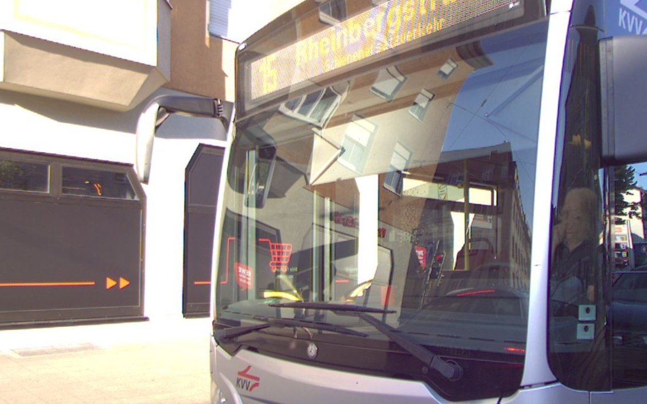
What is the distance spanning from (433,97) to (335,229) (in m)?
1.94

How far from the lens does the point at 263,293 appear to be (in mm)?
4164

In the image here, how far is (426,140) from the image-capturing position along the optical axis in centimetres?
301

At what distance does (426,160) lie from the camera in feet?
9.79

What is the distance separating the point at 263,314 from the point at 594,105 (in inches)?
74.0

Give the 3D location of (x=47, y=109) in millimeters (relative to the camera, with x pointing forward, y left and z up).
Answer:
(8989, 4032, 1298)

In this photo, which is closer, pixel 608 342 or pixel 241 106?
pixel 241 106

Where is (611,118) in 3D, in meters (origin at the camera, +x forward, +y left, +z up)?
(2.41, -1.10, 0.30)

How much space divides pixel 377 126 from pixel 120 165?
739cm

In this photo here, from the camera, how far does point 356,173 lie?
331cm

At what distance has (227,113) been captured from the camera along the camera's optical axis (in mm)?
4163

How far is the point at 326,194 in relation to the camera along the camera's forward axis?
475 centimetres

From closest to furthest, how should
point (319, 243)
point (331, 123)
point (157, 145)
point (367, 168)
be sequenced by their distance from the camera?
point (367, 168), point (331, 123), point (157, 145), point (319, 243)

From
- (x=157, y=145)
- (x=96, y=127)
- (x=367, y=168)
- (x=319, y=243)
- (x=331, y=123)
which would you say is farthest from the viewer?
(x=96, y=127)

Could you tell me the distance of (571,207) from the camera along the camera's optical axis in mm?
2232

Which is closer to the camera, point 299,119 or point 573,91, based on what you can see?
point 573,91

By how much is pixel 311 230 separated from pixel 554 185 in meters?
2.60

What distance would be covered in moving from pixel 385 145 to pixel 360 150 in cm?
17

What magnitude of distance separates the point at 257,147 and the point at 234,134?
9.9 inches

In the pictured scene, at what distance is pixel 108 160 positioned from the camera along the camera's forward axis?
9645 mm

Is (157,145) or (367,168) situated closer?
(367,168)

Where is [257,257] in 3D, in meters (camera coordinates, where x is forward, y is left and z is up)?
(4.16, 0.45, -0.37)

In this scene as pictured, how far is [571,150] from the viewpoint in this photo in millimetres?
2357
